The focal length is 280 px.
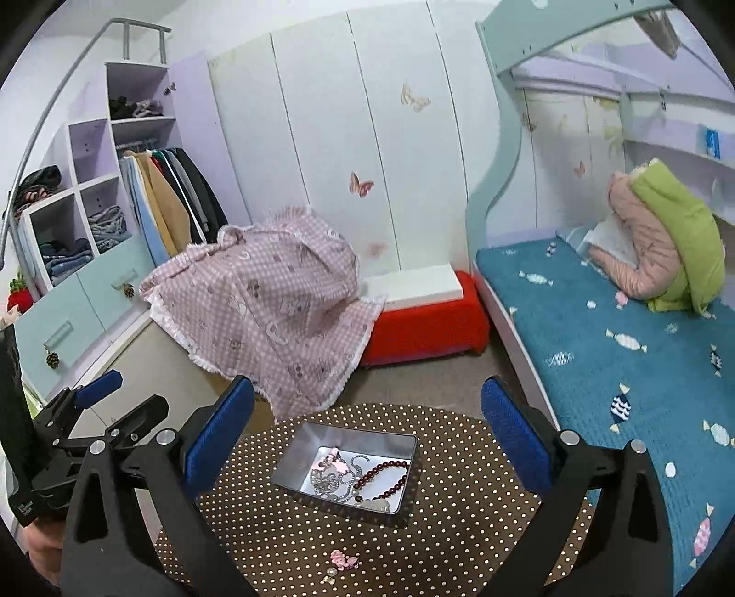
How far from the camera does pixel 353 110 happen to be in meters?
1.132

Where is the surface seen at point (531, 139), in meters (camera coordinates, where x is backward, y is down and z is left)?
(-1.095, -0.810, -0.833)

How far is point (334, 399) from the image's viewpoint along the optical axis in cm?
103.8

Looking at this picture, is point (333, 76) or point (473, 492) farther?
point (333, 76)

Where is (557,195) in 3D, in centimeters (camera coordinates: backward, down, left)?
(-121.4, -56.7, -103.9)

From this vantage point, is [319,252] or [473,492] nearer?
[473,492]

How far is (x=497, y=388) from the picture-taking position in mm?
97

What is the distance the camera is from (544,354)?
2.390ft

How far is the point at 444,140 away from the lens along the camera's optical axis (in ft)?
3.847

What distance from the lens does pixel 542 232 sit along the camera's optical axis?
4.367ft

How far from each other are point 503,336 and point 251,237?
1.080 m

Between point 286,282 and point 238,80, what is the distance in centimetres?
114.8

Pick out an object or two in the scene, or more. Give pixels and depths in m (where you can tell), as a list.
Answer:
- round brown polka-dot table (460, 519): 0.226 m
- pink charm (329, 464): 0.325 m
- pale jade pendant (379, 504): 0.263 m
- dark red bead bracelet (384, 475)
- metal tin (294, 453): 0.300 m

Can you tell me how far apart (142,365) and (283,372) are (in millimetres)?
533

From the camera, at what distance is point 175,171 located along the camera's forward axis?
1.017 metres

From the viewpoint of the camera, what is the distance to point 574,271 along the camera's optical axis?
1.030 metres

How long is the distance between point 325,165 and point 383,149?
29.3 centimetres

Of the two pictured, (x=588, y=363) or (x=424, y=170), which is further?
(x=424, y=170)
